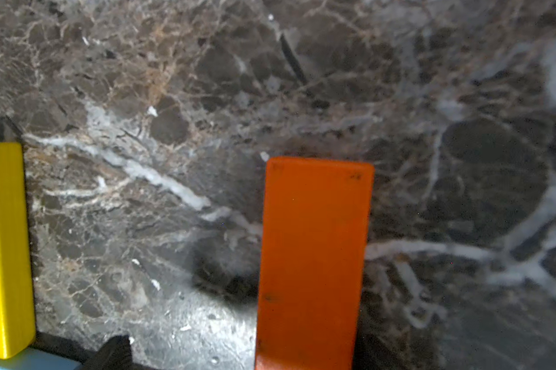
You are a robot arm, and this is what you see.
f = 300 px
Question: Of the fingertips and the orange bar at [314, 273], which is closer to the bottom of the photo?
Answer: the fingertips

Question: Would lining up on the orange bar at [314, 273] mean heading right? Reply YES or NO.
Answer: YES

